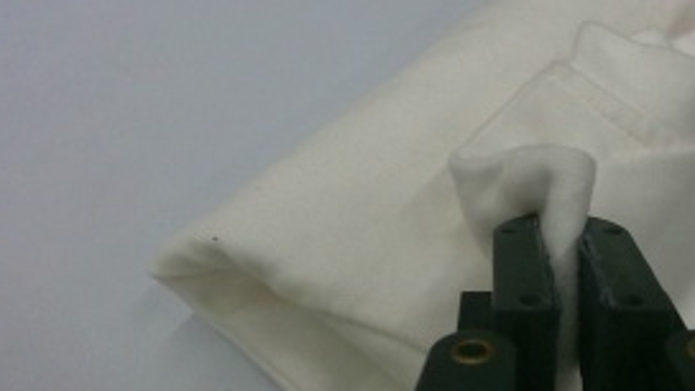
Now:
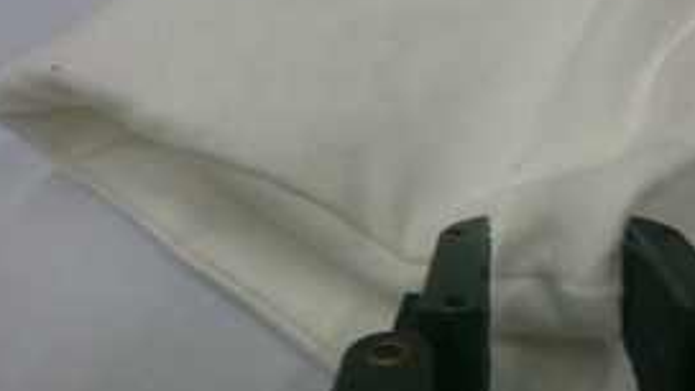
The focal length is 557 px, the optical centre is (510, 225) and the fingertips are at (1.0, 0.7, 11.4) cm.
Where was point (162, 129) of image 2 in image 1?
[301, 291]
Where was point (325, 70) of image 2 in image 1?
[455, 234]
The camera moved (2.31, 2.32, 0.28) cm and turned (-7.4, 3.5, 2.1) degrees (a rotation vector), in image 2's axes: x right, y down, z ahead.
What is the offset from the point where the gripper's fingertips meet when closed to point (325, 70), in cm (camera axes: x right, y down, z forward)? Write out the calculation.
In image 1: (455, 234)
Lens distortion: small
Corrected for the turn = (455, 234) rotated by (7.4, -3.5, -2.1) degrees = (419, 164)
Parallax in x = 419 - 325 = 94 px
Pixels from centre = 419 - 510 = -91 px
Depth = (focal length * move right - pixels from centre * move ahead) / parallax = (557 * 2.31 - (-91) * 0.28) / 94 = (1286.67 - (-25.48)) / 94 = 1312.15 / 94 = 14.0 cm
Right of the camera = (x - centre x) * depth / focal length = (325 - 510) * 14.0 / 557 = -4.6 cm
Down from the camera = (y - centre y) * depth / focal length = (70 - 225) * 14.0 / 557 = -3.9 cm
From the fingertips = (right, down, depth) - fingertips = (-4.6, -3.9, 14.0) - (1.0, 0.7, 11.4) = (-5.6, -4.6, 2.6) cm
Is that point where the fingertips would close? no
